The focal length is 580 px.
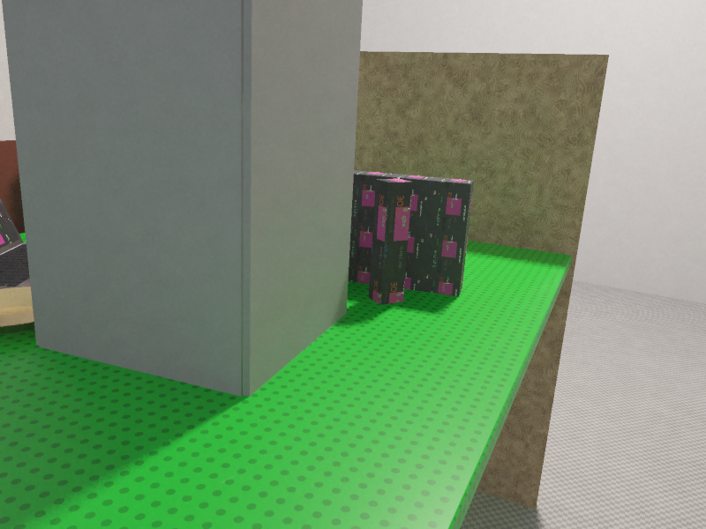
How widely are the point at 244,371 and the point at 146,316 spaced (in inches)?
5.25

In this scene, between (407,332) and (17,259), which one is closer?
(407,332)

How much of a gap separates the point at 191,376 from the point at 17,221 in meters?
0.92

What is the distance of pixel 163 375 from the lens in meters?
0.67

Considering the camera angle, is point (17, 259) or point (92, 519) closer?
point (92, 519)

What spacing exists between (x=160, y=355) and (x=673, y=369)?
2.44 meters

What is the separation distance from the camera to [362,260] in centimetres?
105.4

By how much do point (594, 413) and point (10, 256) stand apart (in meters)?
1.89

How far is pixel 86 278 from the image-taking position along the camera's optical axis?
0.68m

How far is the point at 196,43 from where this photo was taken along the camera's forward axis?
1.822 ft

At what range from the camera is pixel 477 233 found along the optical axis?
1451 millimetres

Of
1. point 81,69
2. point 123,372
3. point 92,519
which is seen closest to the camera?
point 92,519

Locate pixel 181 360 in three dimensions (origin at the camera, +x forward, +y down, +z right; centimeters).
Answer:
(65.4, 10.9, -19.5)

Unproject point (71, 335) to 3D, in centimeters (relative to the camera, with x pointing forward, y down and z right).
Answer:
(70.6, 8.7, -34.4)

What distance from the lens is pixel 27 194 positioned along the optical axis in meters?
0.68

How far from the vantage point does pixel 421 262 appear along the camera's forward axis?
1023 mm

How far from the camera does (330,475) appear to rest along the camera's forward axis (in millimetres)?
509

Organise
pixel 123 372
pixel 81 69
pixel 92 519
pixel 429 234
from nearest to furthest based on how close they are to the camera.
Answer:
pixel 92 519 < pixel 81 69 < pixel 123 372 < pixel 429 234

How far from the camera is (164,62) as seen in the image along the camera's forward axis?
57.2 cm

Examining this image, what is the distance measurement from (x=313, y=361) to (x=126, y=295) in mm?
238

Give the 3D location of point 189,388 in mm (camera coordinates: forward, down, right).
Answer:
(648, 139, -184)

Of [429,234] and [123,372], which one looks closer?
[123,372]

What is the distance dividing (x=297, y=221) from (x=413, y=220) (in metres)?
0.36
